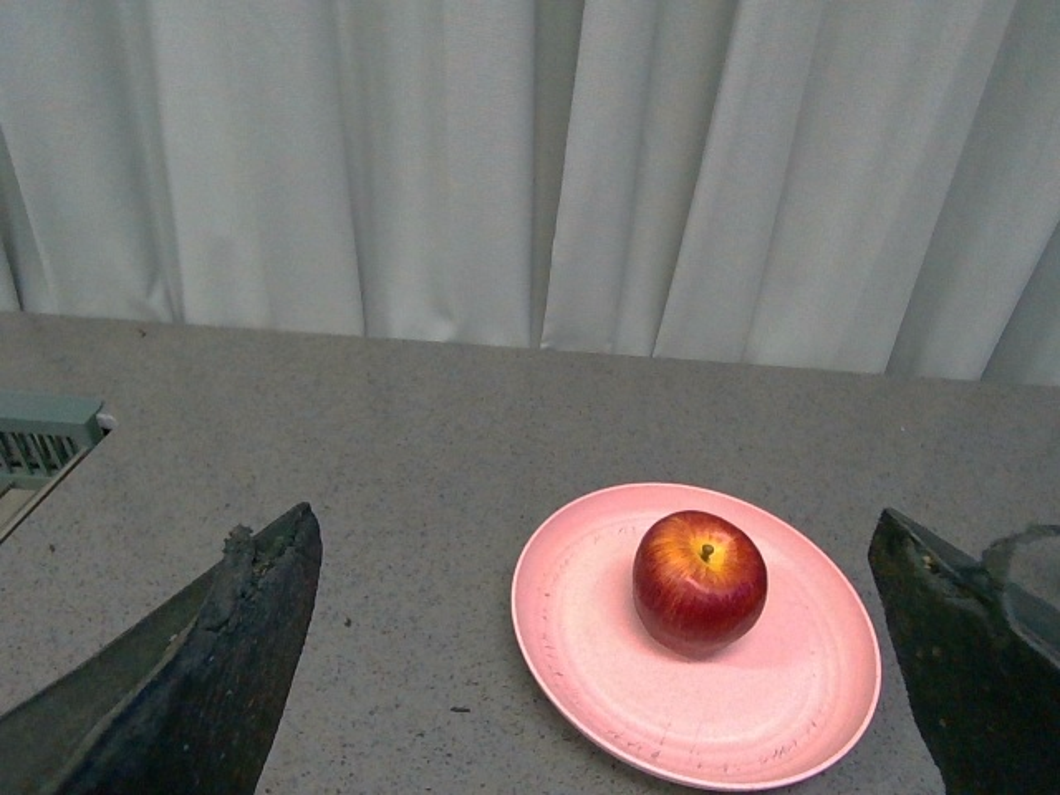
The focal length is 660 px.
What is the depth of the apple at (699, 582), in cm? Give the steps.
True span: about 8.7 cm
Edge pixels: (699, 510), (699, 658)
Apparent span = 658 - 510 = 148 px
Distance from the camera = focal length * true span / apparent span = 660 * 8.7 / 148 = 38.8 cm
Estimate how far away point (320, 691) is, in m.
0.378
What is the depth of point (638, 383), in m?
0.693
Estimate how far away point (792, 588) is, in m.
0.452
